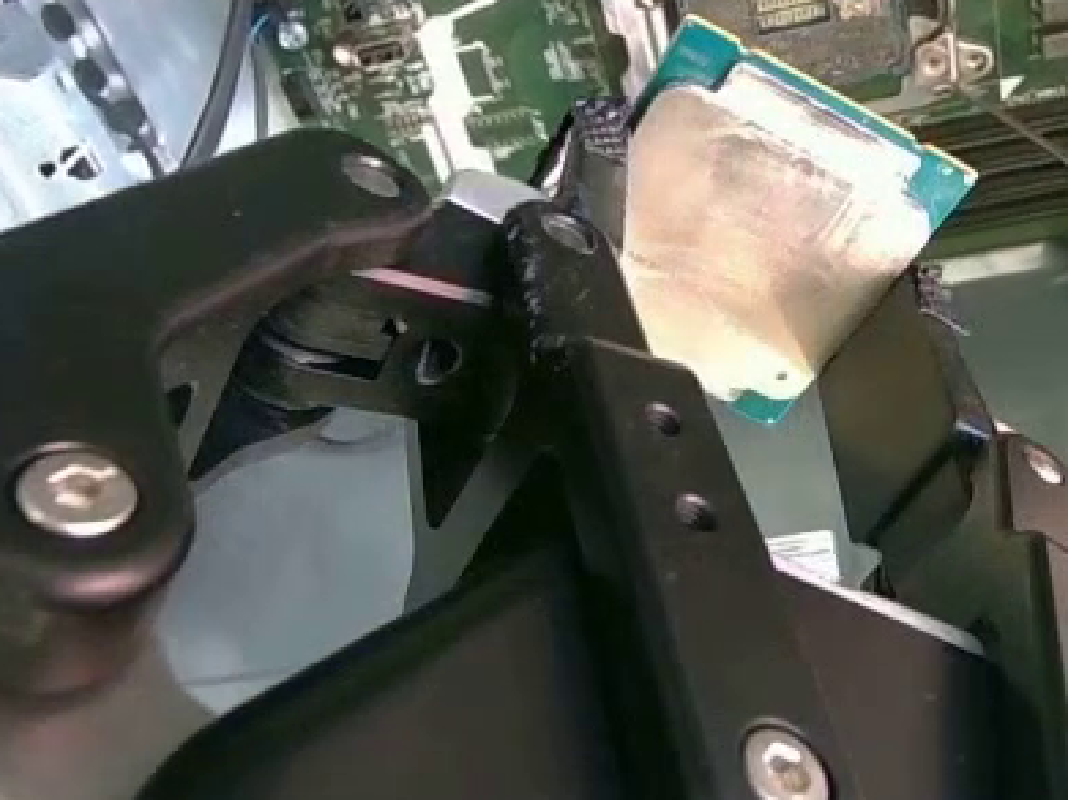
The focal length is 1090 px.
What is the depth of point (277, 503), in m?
0.316
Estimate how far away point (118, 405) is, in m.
0.067
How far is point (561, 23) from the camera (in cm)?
29.3
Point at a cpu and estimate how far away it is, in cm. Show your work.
Pixel: (763, 233)
Opposite edges: (625, 160), (876, 300)
Apparent span = sqrt((876 - 625)**2 + (300 - 160)**2) = 287 px
Actual span ~ 4.0 cm
Distance from the camera = focal length * actual span / apparent span = 1090 * 4.0 / 287 = 15.2 cm
